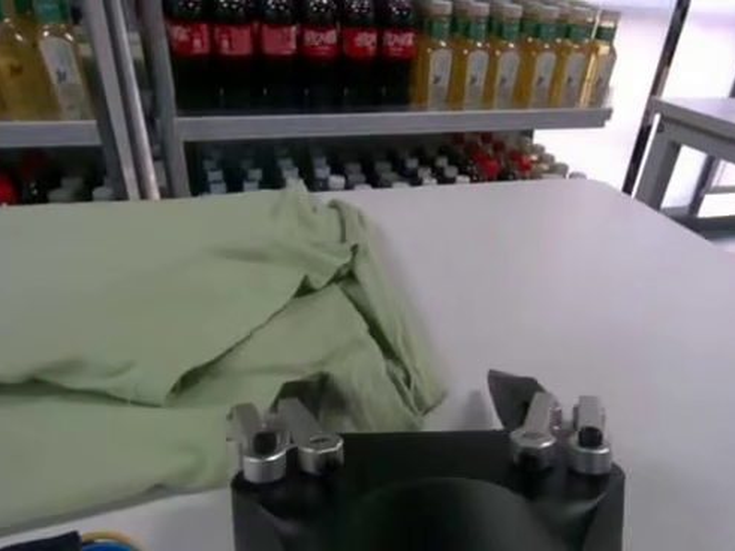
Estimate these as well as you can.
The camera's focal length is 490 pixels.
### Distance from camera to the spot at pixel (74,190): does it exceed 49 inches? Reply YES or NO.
NO.

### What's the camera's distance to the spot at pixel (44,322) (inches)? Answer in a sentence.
Measured from the camera, the spot at pixel (44,322) is 10.4 inches away.

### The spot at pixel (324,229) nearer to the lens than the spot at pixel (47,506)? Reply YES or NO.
NO.

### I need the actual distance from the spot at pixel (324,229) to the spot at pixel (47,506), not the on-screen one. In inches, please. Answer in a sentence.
The vector from the spot at pixel (324,229) to the spot at pixel (47,506) has a length of 8.9 inches.

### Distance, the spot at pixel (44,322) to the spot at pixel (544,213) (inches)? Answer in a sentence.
Going straight from the spot at pixel (44,322) to the spot at pixel (544,213) covers 14.0 inches.

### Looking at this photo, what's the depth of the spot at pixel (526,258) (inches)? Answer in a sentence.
Looking through the camera, the spot at pixel (526,258) is about 13.5 inches away.

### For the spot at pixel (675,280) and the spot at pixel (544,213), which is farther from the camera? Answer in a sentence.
Given the spot at pixel (675,280) and the spot at pixel (544,213), the farther one from the lens is the spot at pixel (544,213).

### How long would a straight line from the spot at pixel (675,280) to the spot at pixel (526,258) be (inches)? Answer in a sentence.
Measured in 3D, the distance from the spot at pixel (675,280) to the spot at pixel (526,258) is 4.0 inches.

